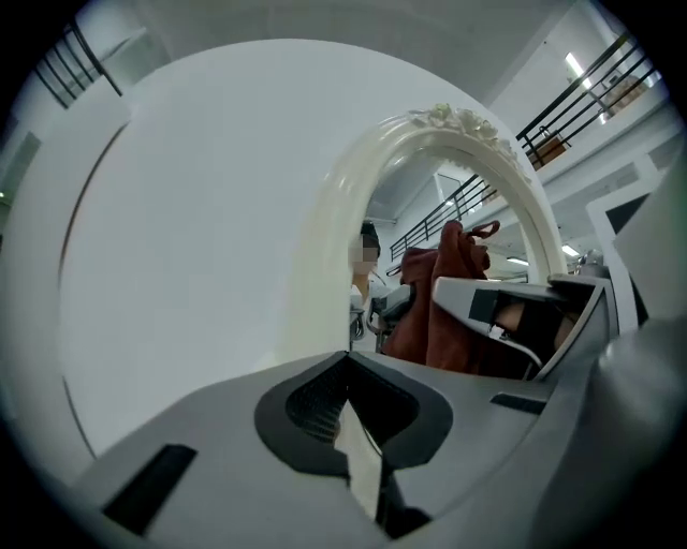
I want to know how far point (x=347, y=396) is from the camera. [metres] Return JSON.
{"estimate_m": 0.099}
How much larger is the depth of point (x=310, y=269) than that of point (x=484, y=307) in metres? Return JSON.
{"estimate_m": 0.056}
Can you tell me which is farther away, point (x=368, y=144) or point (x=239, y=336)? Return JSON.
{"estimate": "point (x=368, y=144)"}
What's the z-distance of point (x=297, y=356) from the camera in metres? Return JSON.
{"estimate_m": 0.128}
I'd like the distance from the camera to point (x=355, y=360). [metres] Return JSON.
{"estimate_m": 0.094}
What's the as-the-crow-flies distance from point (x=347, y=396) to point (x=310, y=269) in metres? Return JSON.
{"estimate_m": 0.099}
